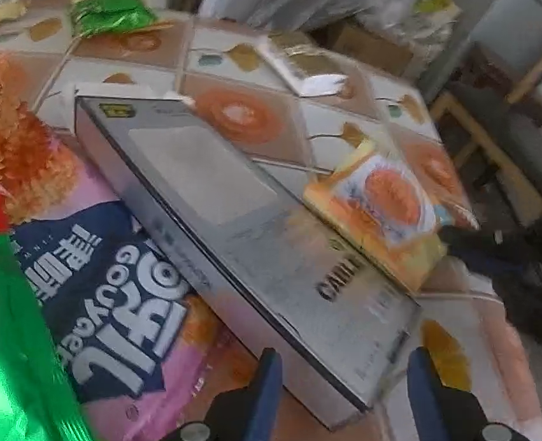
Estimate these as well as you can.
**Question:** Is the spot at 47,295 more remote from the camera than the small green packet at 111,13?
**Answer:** No.

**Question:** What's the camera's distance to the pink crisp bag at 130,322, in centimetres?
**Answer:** ~14.0 cm.

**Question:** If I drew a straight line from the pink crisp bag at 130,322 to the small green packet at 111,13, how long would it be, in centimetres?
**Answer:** ~26.4 cm.

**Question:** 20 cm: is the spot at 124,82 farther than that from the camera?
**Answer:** Yes.

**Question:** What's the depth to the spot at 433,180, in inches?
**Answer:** ~13.0 in.

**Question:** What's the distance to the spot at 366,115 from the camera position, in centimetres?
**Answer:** ~36.1 cm.

